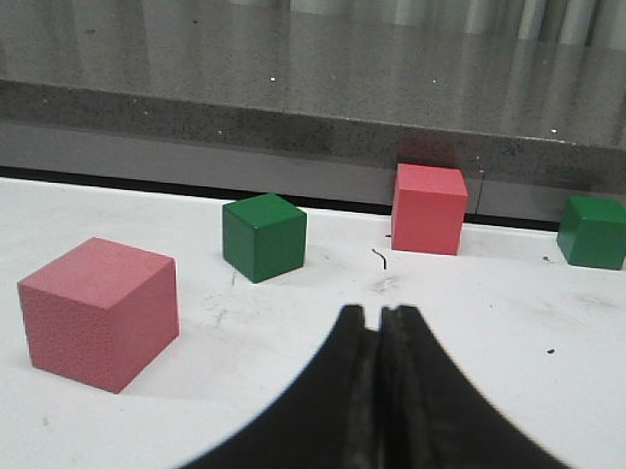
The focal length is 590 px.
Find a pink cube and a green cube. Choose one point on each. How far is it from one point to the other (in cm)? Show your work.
Pink cube: at (100, 312), depth ≈ 31.7 cm
Green cube: at (263, 227), depth ≈ 43.9 cm
Offset in the image plane ≈ 7.4 cm
Depth offset = 43.9 - 31.7 = 12.2 cm
Straight-line distance = sqrt(offset in the image plane^2 + depth offset^2) = sqrt(7.4^2 + 12.2^2) = 14.3 cm
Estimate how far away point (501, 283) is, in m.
0.499
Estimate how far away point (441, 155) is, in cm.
56.5
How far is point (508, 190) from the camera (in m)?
0.584
